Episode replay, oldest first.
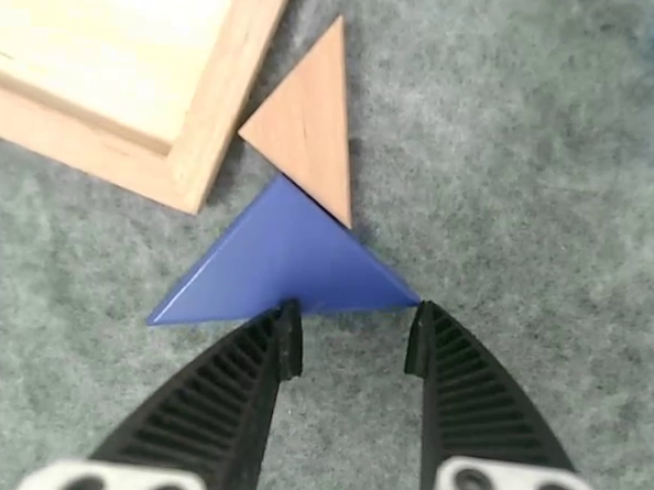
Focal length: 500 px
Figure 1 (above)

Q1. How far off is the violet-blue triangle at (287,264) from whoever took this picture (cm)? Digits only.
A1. 11.6

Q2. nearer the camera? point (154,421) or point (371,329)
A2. point (154,421)

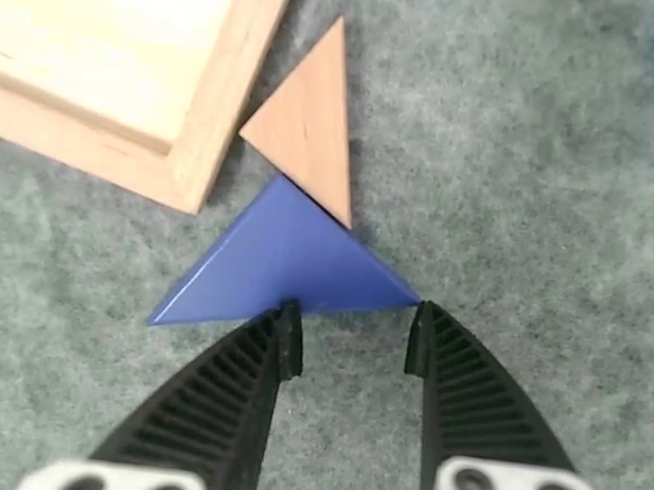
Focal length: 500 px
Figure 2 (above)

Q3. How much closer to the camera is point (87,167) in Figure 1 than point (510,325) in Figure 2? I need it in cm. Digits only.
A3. 2.1

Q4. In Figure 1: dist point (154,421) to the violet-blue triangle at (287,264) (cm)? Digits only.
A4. 4.4

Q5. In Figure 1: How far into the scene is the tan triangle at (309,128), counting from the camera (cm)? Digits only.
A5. 11.2

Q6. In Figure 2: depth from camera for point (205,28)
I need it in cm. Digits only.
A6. 11.4

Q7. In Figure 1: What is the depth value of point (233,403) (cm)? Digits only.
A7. 9.0

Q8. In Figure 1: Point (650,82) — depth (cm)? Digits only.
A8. 12.6

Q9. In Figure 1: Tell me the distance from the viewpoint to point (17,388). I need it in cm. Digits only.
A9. 12.5

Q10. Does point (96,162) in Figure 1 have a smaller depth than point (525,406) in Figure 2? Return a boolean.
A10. false

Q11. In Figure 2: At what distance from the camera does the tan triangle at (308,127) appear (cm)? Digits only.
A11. 11.2

